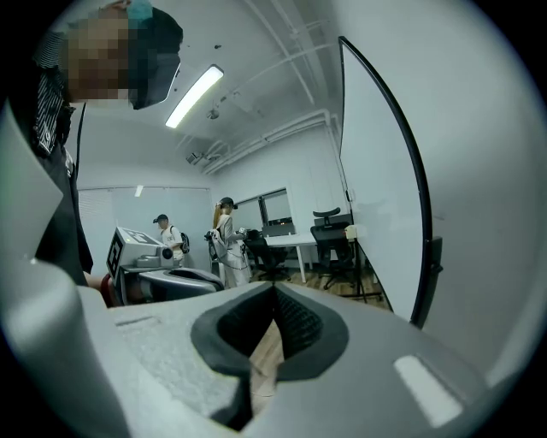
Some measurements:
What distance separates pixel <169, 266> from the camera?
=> 15.9 cm.
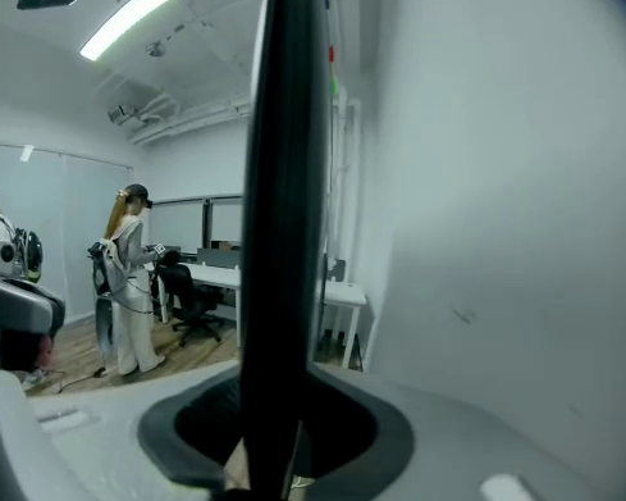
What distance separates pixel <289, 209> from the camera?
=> 6.2 cm.
